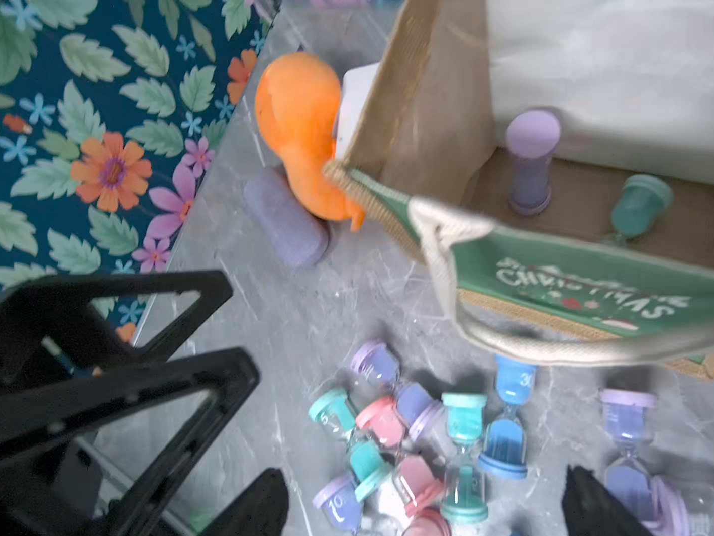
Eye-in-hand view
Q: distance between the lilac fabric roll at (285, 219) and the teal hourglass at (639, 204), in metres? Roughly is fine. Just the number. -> 0.38
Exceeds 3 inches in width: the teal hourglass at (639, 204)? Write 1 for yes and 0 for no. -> 0
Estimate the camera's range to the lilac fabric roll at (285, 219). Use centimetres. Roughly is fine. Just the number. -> 42
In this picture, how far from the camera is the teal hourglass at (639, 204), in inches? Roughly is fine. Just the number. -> 12
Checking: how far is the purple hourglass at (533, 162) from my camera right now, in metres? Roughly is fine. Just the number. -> 0.28
